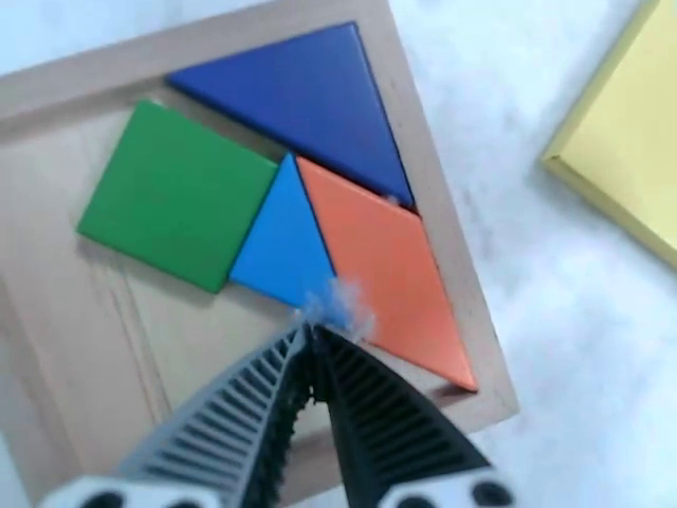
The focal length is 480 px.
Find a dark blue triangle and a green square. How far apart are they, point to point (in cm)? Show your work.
Dark blue triangle: pixel (308, 95), depth: about 10.9 cm
Green square: pixel (175, 191), depth: about 10.7 cm
Difference in the image plane: about 3.7 cm
Depth difference = 10.9 - 10.7 = 0.2 cm
Distance = sqrt(difference in the image plane^2 + depth difference^2) = sqrt(3.7^2 + 0.2^2) = 3.7 cm
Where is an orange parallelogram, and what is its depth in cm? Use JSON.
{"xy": [386, 275], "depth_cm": 11.3}
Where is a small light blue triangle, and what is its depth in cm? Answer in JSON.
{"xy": [280, 238], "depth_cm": 10.9}
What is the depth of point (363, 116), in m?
0.111
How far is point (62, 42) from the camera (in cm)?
10.9
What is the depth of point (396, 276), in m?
0.113
